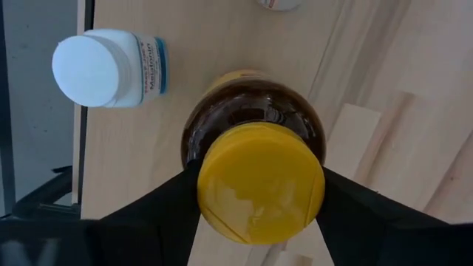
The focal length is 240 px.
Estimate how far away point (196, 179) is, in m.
0.088
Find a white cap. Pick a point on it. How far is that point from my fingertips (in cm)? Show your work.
Where the fingertips would meet: pixel (260, 177), depth ≈ 11.0 cm
White cap: pixel (87, 70), depth ≈ 13.0 cm
Forward = object depth - fingertip depth = 13.0 - 11.0 = 2.0 cm
Right of the fingertips ≈ -9.3 cm
Down from the fingertips ≈ -5.4 cm
Total distance = sqrt(forward^2 + right^2 + down^2) = sqrt(2.0^2 + (-9.3)^2 + (-5.4)^2) = 10.9 cm
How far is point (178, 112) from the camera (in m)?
0.220
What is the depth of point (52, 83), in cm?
116.5
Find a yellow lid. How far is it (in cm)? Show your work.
Position in the image: (261, 181)
Edges: (198, 182), (324, 182)
Size in pixels = 324 - 198 = 126 px
Real size ≈ 4.3 cm
Depth = focal length * real size / size in pixels = 240 * 4.3 / 126 = 8.2 cm
